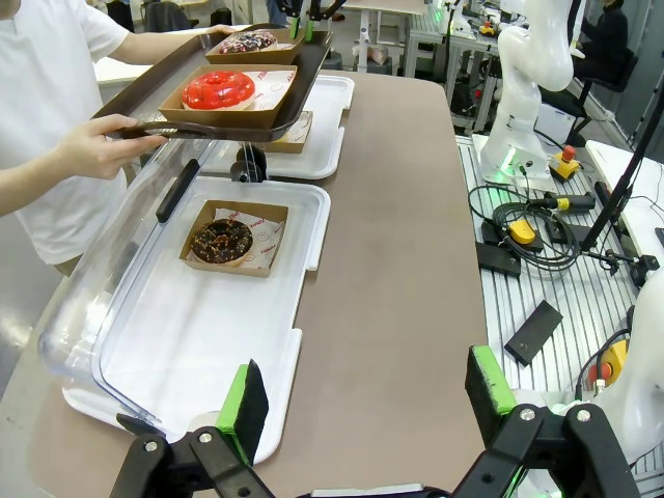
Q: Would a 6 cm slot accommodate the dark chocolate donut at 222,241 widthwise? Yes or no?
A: no
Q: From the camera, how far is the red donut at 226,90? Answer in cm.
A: 40.7
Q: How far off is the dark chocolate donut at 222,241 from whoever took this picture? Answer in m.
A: 0.551
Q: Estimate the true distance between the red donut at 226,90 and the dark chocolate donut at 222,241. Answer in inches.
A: 9.0
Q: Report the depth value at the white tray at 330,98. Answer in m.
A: 0.899
